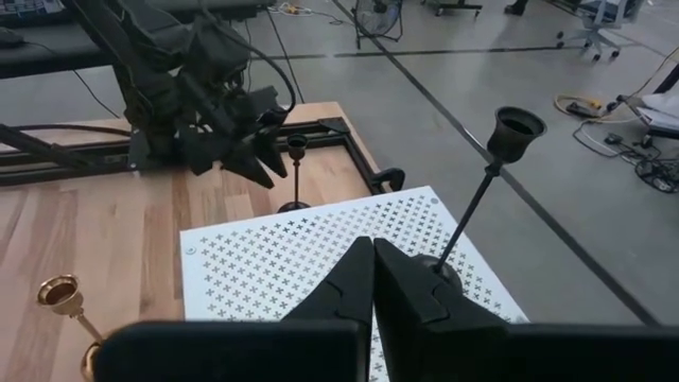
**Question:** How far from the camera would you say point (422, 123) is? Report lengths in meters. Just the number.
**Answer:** 2.48

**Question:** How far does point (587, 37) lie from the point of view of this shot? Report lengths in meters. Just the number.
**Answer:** 3.79

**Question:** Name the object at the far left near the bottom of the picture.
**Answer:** It is a gold or copper-coloured metal candlestick holder.

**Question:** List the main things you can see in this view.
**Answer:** In view are a wooden table, a white perforated board, three candlestick holders, a black robot arm, a fan, an office chair, and some cables on a grey floor.

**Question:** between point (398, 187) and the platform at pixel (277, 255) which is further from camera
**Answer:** point (398, 187)

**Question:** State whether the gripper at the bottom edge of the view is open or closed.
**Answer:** The gripper looks closed, with its dark fingers meeting in the middle.

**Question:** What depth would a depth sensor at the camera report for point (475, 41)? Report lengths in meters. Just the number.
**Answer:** 3.77

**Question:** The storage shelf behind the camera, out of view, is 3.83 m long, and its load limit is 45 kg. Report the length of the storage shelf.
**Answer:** The storage shelf is 3.83 m long.

